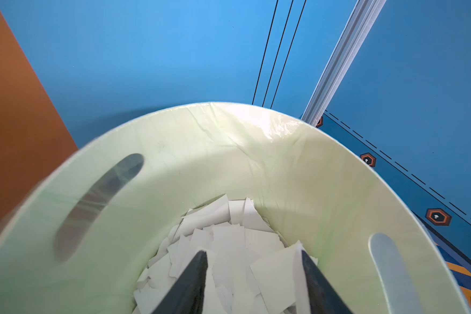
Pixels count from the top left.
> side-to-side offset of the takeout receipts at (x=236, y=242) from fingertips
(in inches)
left: 1.0 inches
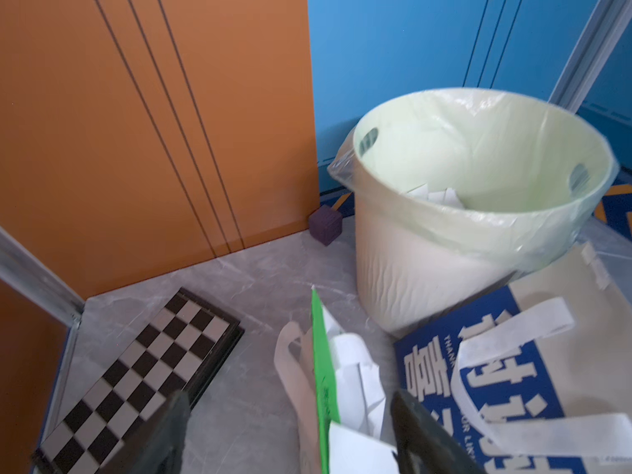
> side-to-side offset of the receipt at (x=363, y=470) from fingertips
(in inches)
right: 2.0 inches
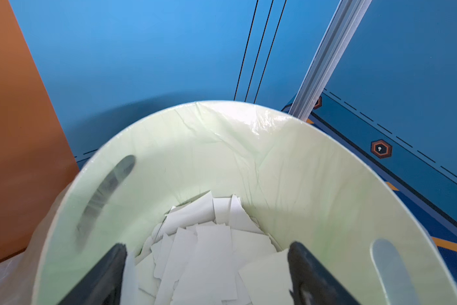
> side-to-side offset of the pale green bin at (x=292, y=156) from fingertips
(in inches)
right: 3.9 inches
